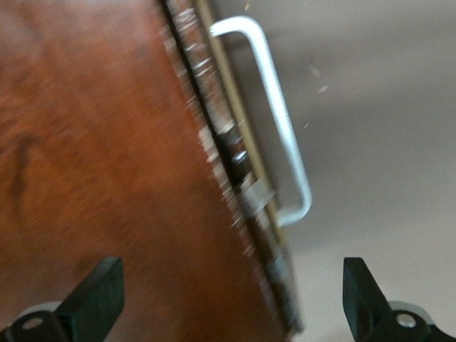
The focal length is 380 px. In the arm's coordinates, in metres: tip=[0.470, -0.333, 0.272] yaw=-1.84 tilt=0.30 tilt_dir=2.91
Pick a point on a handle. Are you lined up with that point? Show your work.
Handle: pixel (244, 24)
Going straight down, the gripper lands at: (239, 170)
Gap right in the image ≈ 0.005 m
Gap up in the image ≈ 0.080 m
Image right, in the arm's axes = (cos(yaw), sin(yaw)) = (cos(-1.84), sin(-1.84)) = (-0.266, -0.964)
Image up, in the arm's axes = (-sin(yaw), cos(yaw)) = (0.964, -0.266)
Move = gap right · image right + gap up · image up = 0.005 · (-0.266, -0.964) + 0.080 · (0.964, -0.266) = (0.076, -0.026) m
Target = tip + move = (0.470, -0.333) + (0.076, -0.026) = (0.546, -0.359) m
Length of the move = √(0.076² + (-0.026)²) = 0.080 m
Lined up (within 0.02 m)? 0.080 ≥ 0.02, so no
